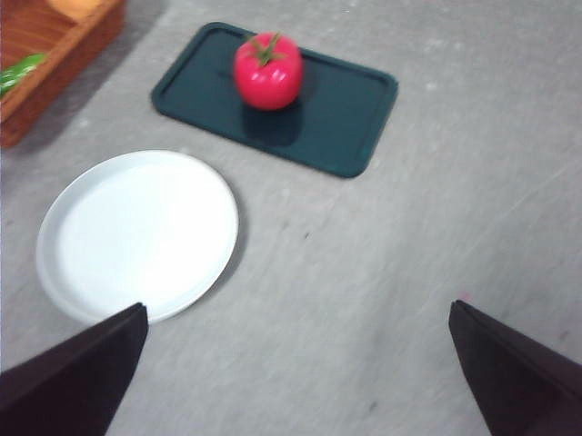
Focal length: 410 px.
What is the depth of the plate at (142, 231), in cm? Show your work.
Real size ~ 18.4 cm
Edge pixels: (38, 238), (236, 235)
Apparent size = sqrt((236 - 38)**2 + (238 - 235)**2) = 198 px
Depth = focal length * real size / apparent size = 410 * 18.4 / 198 = 38.1 cm
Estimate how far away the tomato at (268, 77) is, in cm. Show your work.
Real size ~ 8.1 cm
Edge pixels: (268, 33), (268, 109)
Apparent size = 109 - 33 = 76 px
Depth = focal length * real size / apparent size = 410 * 8.1 / 76 = 43.7 cm
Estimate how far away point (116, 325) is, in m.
0.105
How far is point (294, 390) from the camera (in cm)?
34.5
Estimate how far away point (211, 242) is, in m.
0.401
